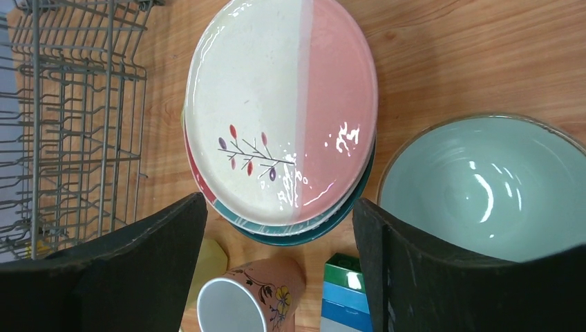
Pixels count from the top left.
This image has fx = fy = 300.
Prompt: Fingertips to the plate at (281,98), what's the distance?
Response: ~13.2 centimeters

